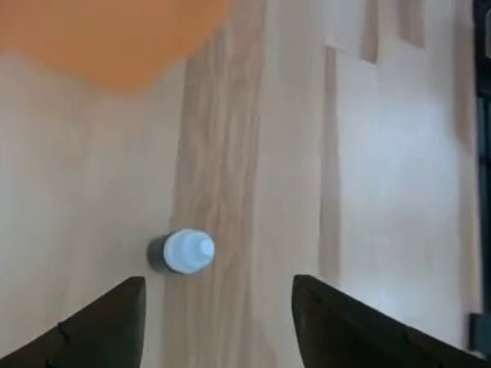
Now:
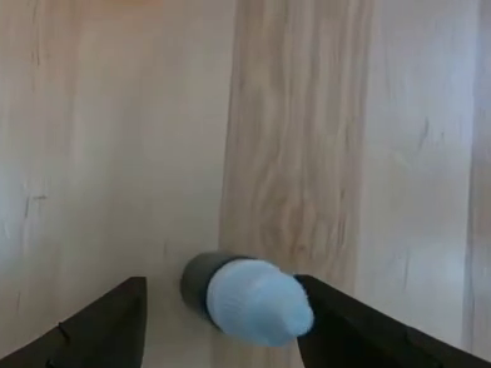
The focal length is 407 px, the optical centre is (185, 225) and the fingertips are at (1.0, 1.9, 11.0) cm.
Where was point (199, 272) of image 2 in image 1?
[158, 242]
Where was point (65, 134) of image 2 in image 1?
[83, 165]
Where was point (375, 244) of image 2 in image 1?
[263, 236]
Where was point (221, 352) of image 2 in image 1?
[170, 289]
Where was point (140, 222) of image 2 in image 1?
[124, 218]
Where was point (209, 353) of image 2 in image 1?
[163, 289]
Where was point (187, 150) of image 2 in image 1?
[152, 178]
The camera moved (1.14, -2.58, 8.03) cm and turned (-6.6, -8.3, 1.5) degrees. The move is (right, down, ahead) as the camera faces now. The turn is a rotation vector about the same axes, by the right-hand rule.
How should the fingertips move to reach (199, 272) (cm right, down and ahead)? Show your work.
Match in image 1: (158, 242)
Lens distortion: small
Corrected for the turn = (158, 242) rotated by (6.6, 8.3, -1.5) degrees = (217, 195)
Disparity in y = 195 − 272 = -77 px
Pixels from centre = 195 − 225 = -30 px
Depth = (focal length × move down − pixels from centre × move ahead) / disparity = (407 × (-2.58) − (-30) × 8.03) / (-77) = (-1050.06 − (-240.9)) / (-77) = -809.16 / (-77) = 10.5 cm
Right of the camera = (x − centre x) × depth / focal length = (199 − 185) × 10.5 / 407 = 0.4 cm
Down from the camera = (y − centre y) × depth / focal length = (272 − 225) × 10.5 / 407 = 1.2 cm
From the fingertips = (right, down, depth) − fingertips = (0.4, 1.2, 10.5) − (1.0, 1.9, 11.0) = (-0.6, -0.7, -0.5) cm
Between the fingers? yes
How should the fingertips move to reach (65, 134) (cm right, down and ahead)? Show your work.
Match in image 1: (83, 165)
Lens distortion: small
Corrected for the turn = (83, 165) rotated by (6.6, 8.3, -1.5) degrees = (140, 120)
Disparity in x = 140 − 65 = 75 px
Pixels from centre = 140 − 185 = -45 px
Depth = (focal length × move right − pixels from centre × move ahead) / disparity = (407 × 1.14 − (-45) × 8.03) / 75 = (463.98 − (-361.35)) / 75 = 825.33 / 75 = 11.0 cm
Right of the camera = (x − centre x) × depth / focal length = (65 − 185) × 11.0 / 407 = -3.2 cm
Down from the camera = (y − centre y) × depth / focal length = (134 − 225) × 11.0 / 407 = -2.5 cm
From the fingertips = (right, down, depth) − fingertips = (-3.2, -2.5, 11.0) − (1.0, 1.9, 11.0) = (-4.2, -4.4, 0.0) cm
Between the fingers? no
